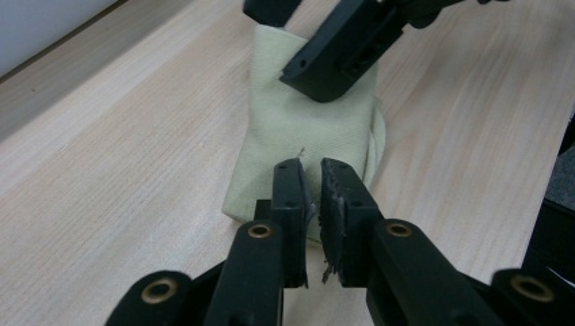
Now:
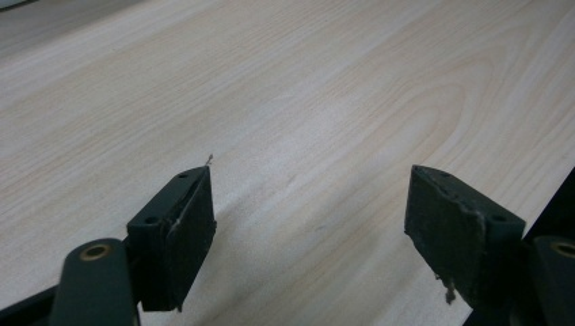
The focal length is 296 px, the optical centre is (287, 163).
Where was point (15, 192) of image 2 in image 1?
out of view
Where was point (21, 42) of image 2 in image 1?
out of view
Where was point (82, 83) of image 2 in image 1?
out of view
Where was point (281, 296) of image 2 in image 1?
out of view
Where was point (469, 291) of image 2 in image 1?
on the gripper
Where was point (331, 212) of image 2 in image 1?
out of view
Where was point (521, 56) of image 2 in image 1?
[402, 194]
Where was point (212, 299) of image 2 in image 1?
out of view
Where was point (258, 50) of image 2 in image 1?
[34, 292]
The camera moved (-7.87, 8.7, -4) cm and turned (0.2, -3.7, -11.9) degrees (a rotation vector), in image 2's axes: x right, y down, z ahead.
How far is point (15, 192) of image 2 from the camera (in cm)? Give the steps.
Same point in image 1: out of view, so can't triangulate
Estimated depth ≈ 11.3 cm
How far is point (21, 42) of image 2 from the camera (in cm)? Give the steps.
Same point in image 1: out of view, so can't triangulate
Estimated depth ≈ 14.5 cm
